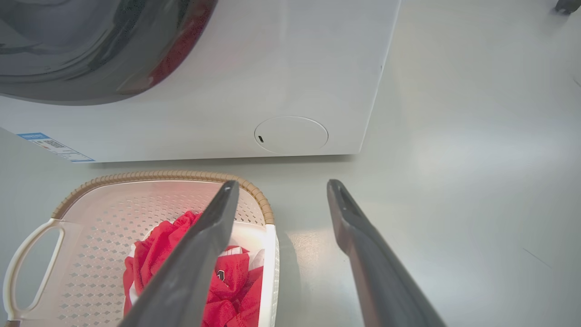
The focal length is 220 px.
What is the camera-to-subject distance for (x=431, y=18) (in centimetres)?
55.7

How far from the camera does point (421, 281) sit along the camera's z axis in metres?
0.31

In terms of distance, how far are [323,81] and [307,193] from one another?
0.663 feet

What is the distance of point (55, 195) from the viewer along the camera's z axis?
0.49m

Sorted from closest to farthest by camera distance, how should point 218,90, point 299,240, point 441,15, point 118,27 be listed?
point 118,27 → point 218,90 → point 299,240 → point 441,15

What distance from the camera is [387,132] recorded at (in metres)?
0.43

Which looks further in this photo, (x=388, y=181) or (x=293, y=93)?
(x=388, y=181)

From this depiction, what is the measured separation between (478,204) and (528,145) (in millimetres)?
156

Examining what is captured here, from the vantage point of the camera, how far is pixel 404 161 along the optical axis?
39.5 cm

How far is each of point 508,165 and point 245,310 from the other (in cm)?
45.8

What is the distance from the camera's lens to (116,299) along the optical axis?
12.48 inches

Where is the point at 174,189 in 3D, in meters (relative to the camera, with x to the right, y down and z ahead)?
(-0.161, 0.012, 0.310)

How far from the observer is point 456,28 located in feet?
1.73

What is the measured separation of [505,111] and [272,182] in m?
0.46

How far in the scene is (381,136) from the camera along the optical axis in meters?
0.43

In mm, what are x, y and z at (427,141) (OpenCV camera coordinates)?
(251, -71, 404)

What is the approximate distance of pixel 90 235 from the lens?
30.1 centimetres

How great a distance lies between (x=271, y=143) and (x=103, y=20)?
0.775 feet

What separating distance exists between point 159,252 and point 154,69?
0.737 feet

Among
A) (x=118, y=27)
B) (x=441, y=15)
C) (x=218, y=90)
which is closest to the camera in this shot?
(x=118, y=27)

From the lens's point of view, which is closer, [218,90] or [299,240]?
[218,90]

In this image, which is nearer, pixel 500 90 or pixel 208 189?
pixel 208 189

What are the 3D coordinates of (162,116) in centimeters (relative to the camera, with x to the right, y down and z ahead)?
(-17.8, -8.9, 31.0)
